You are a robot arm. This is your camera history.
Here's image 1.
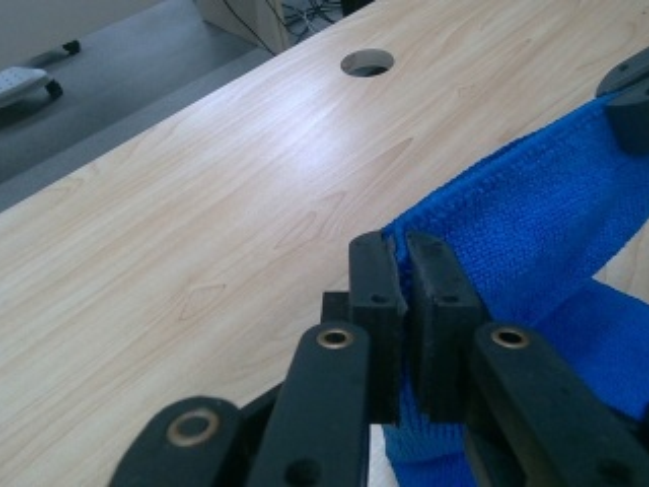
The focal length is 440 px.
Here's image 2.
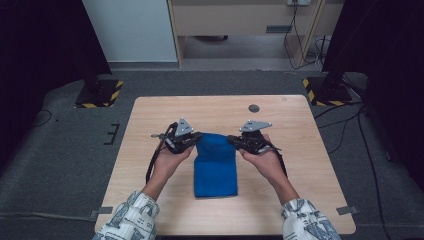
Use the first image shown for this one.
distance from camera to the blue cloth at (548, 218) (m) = 0.124
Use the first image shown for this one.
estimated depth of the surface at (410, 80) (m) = 0.374
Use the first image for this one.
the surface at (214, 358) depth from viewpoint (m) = 0.234
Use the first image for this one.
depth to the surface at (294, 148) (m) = 0.336
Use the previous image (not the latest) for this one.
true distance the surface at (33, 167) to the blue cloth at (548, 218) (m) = 1.608
